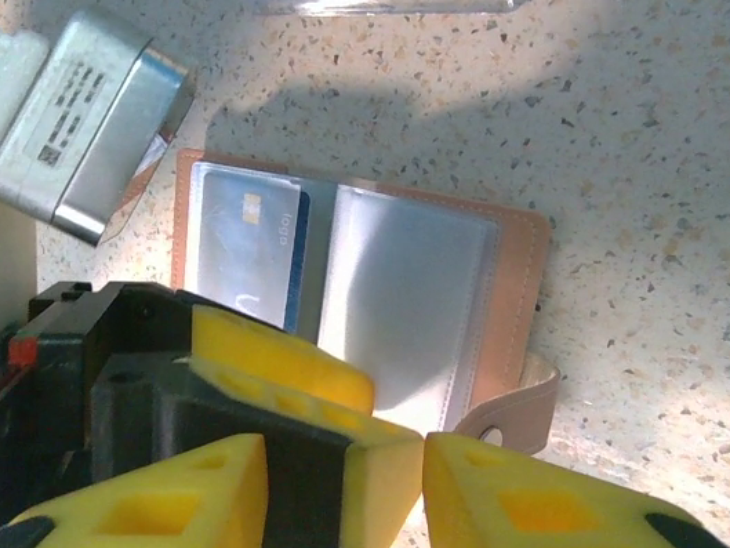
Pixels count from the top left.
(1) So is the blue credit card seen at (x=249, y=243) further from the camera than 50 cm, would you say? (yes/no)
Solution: No.
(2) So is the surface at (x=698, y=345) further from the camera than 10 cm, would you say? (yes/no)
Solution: Yes.
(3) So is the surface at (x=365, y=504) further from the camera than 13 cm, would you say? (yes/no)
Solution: No.
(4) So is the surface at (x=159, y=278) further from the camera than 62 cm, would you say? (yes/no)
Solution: No.
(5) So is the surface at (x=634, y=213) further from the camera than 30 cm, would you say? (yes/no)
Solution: No.
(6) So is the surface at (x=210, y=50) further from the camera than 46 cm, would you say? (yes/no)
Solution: No.
